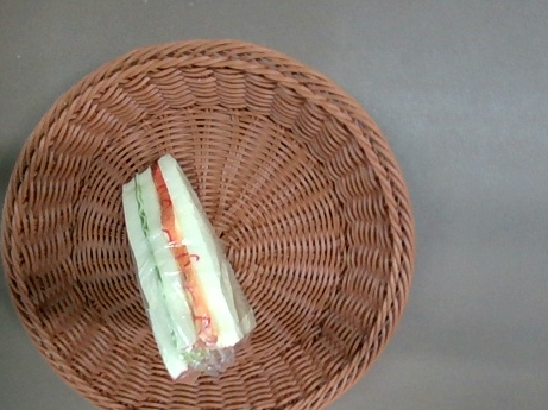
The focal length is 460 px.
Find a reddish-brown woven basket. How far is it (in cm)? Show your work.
Position in the image: (334, 155)
Edge pixels: (1, 240), (414, 240)
Size in the image = 414 - 1 = 413 px
Real size ≈ 28.7 cm
Depth = focal length * real size / size in the image = 460 * 28.7 / 413 = 32.0 cm
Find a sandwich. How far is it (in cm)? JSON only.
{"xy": [186, 267], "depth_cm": 28.2}
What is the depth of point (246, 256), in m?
0.362
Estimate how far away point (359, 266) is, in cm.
35.3
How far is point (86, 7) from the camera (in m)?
0.330
